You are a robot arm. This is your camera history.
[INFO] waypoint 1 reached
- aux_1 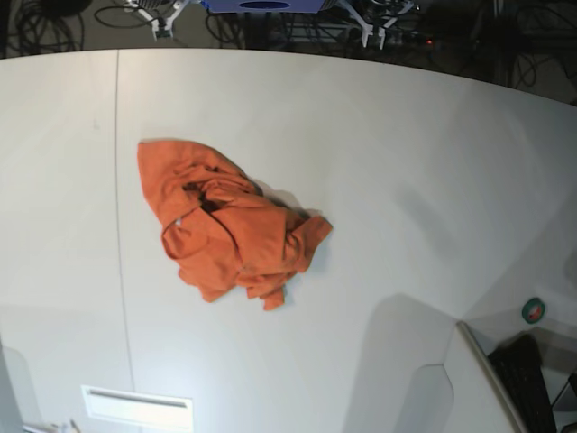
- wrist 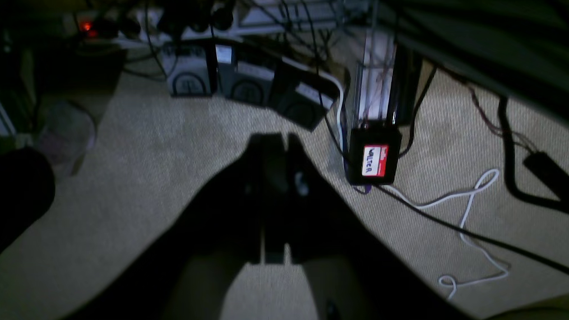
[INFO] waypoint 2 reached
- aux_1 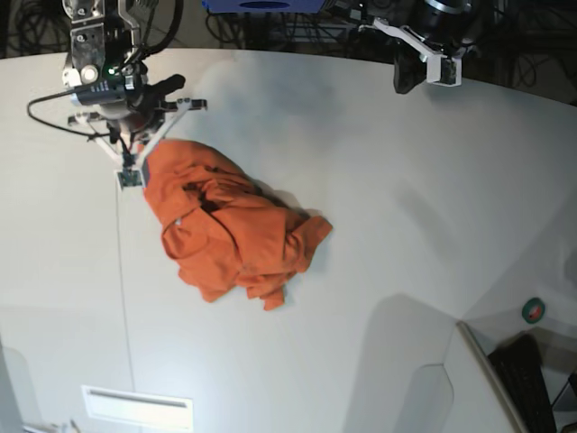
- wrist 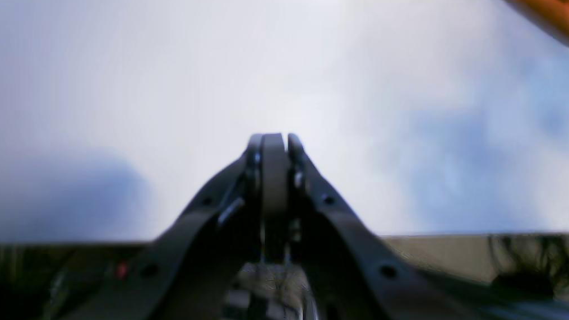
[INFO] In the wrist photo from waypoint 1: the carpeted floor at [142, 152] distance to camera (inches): 31.3
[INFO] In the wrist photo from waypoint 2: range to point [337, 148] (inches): 8.2
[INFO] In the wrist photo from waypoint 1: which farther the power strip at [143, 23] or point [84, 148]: point [84, 148]
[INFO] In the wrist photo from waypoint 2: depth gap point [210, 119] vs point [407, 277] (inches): 5.5
